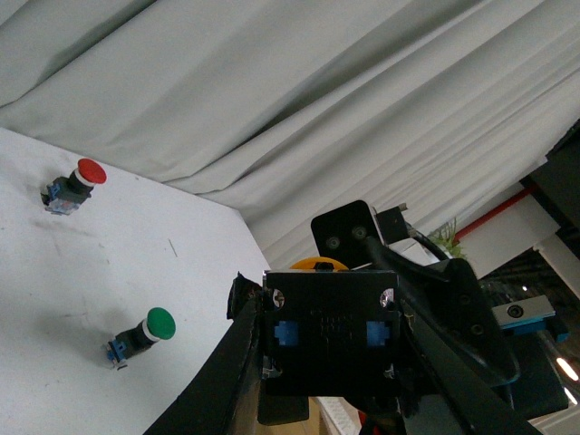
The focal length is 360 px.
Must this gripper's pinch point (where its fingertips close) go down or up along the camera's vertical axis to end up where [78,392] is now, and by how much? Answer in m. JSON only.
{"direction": "down", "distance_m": 0.145}

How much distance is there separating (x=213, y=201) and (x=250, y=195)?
0.312 feet

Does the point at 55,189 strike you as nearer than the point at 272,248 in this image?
Yes

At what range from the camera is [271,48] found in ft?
1.80

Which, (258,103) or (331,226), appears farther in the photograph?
(258,103)

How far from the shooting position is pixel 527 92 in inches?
43.22

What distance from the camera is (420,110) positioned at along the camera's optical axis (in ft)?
2.94

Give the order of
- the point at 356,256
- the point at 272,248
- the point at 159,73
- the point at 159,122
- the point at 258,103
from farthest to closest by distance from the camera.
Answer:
the point at 272,248, the point at 258,103, the point at 159,122, the point at 159,73, the point at 356,256

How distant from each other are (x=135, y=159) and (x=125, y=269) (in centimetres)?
21.8

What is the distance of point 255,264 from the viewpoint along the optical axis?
910 mm

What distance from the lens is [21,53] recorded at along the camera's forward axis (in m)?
0.39

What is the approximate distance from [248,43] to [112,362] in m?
0.46

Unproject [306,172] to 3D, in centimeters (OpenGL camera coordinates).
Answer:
(4.2, 13.1, -94.9)

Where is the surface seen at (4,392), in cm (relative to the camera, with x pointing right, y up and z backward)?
(-23.8, -14.2, -29.9)

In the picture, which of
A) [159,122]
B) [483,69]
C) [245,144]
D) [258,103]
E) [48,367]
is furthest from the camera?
[483,69]

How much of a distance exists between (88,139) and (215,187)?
0.32m

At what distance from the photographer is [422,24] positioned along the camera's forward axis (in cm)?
66.4

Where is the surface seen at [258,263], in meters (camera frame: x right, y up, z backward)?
(-0.083, -0.105, -0.936)

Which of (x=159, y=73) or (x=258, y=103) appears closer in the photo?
(x=159, y=73)

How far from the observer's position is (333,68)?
2.205 ft

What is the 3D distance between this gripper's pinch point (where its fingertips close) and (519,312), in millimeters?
126

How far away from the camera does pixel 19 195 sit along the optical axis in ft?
1.41

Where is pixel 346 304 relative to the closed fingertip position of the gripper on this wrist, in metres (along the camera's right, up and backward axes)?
(0.005, 0.001, 0.014)

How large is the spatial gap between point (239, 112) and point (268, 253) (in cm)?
57.3

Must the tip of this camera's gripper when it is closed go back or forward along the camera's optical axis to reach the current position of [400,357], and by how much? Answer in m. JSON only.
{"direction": "back", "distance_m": 0.018}

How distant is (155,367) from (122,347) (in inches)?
2.81

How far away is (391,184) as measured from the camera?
115.7cm
